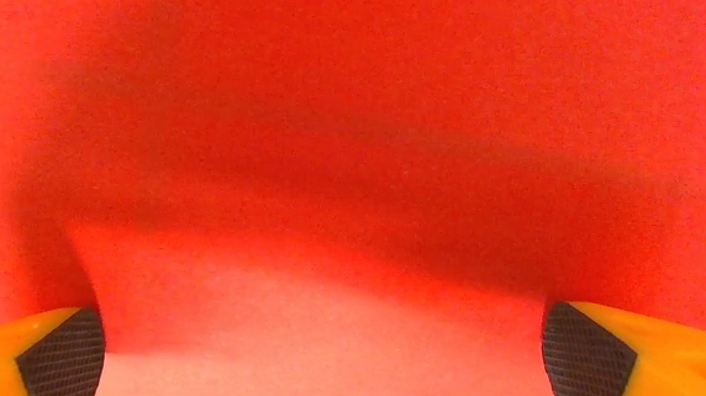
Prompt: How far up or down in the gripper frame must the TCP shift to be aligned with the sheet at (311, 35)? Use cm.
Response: 5.5 cm up

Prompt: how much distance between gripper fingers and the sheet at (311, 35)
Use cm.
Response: approximately 5.5 cm

